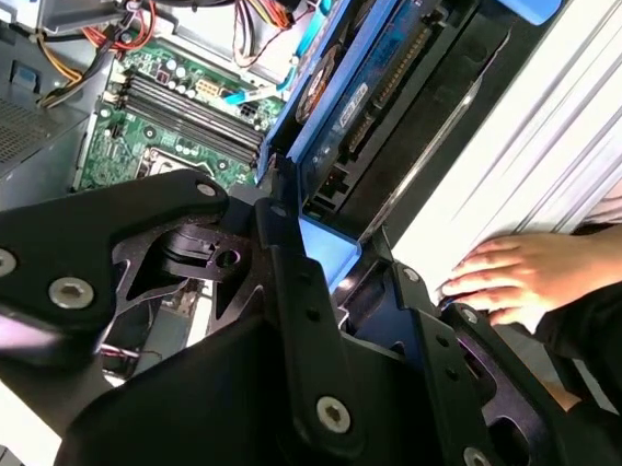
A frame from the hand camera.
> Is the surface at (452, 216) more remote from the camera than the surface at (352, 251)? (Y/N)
Y
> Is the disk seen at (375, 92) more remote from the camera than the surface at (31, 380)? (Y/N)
Y
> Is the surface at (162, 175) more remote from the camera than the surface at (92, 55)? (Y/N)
N
